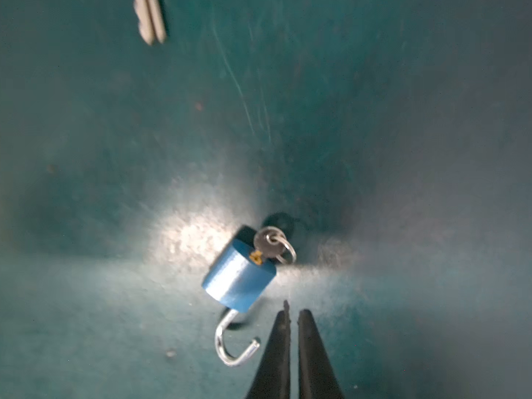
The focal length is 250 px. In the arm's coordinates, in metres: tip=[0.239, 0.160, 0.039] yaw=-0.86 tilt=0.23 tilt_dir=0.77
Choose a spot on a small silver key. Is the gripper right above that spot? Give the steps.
Small silver key: at (268, 244)
Spot straight below the gripper: (293, 279)
Gap right in the picture ≈ -0.011 m
Gap up in the picture ≈ 0.021 m
Picture right, in the arm's axes = (cos(yaw), sin(yaw)) = (cos(-0.86), sin(-0.86)) = (0.652, -0.758)
Picture up, in the arm's axes = (-sin(yaw), cos(yaw)) = (0.758, 0.652)
Move = gap right · picture right + gap up · picture up = -0.011 · (0.652, -0.758) + 0.021 · (0.758, 0.652) = (0.009, 0.022) m
Goal = tip + move = (0.239, 0.160) + (0.009, 0.022) = (0.248, 0.182) m
Length of the move = √(0.009² + 0.022²) = 0.024 m
Lined up (within 0.02 m)? 0.024 ≥ 0.02, so no
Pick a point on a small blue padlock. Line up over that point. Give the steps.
Small blue padlock: at (239, 276)
Spot straight below the gripper: (293, 279)
Gap right in the picture ≈ -0.023 m
Gap up in the picture ≈ 0.009 m
Picture right, in the arm's axes = (cos(yaw), sin(yaw)) = (cos(-0.86), sin(-0.86)) = (0.652, -0.758)
Picture up, in the arm's axes = (-sin(yaw), cos(yaw)) = (0.758, 0.652)
Move = gap right · picture right + gap up · picture up = -0.023 · (0.652, -0.758) + 0.009 · (0.758, 0.652) = (-0.008, 0.023) m
Goal = tip + move = (0.239, 0.160) + (-0.008, 0.023) = (0.231, 0.183) m
Length of the move = √((-0.008)² + 0.023²) = 0.024 m
Already lined up (within 0.02 m)? 0.024 ≥ 0.02, so no
